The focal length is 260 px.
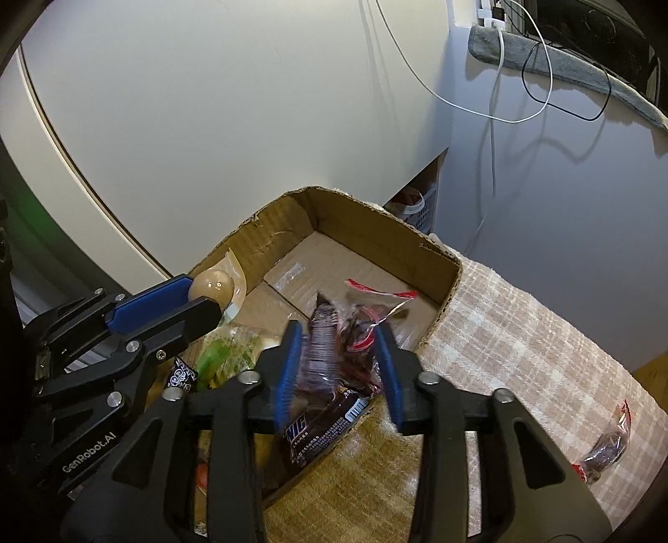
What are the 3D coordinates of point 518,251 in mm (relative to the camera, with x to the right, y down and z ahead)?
(515, -35, 594)

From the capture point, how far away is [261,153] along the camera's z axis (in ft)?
0.799

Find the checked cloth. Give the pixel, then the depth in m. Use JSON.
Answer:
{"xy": [522, 334], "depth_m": 0.170}

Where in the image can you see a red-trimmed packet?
(606, 445)

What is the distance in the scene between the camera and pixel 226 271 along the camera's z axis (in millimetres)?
128

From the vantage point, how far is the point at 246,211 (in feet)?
0.881

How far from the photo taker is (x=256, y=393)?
0.071 meters

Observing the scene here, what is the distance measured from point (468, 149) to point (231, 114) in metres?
0.554

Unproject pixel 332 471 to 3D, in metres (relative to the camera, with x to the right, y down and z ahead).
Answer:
(-0.002, 0.151, 0.142)

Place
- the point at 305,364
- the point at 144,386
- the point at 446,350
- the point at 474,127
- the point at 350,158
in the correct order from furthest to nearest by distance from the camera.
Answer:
the point at 474,127 > the point at 350,158 > the point at 446,350 > the point at 305,364 > the point at 144,386

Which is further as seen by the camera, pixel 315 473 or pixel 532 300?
pixel 532 300

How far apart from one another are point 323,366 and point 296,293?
0.101 m

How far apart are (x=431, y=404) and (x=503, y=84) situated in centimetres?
57.2

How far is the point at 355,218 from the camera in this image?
217 millimetres

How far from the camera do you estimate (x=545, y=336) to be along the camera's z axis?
0.162 metres

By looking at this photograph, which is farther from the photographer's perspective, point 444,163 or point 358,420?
point 444,163

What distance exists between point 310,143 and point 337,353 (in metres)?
0.241

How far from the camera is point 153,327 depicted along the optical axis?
0.298 feet

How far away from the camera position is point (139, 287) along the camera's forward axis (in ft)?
0.650
